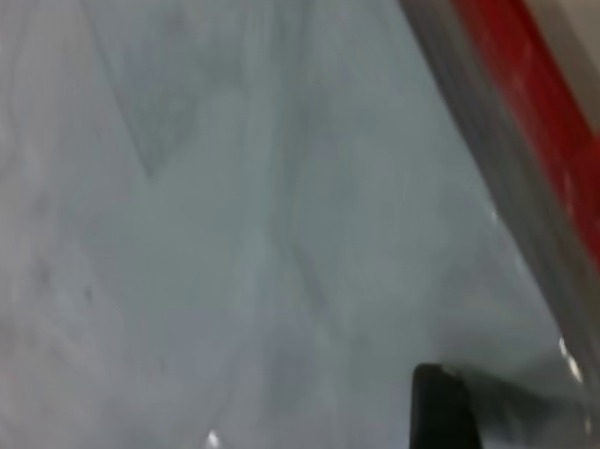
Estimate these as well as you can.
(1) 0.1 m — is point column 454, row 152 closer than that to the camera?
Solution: No
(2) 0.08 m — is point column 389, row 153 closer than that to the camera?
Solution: No
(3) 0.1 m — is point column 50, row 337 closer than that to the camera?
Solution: No
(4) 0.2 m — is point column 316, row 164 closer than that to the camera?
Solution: Yes
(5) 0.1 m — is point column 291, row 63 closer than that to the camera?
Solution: No
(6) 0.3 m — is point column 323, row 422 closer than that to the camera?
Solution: Yes
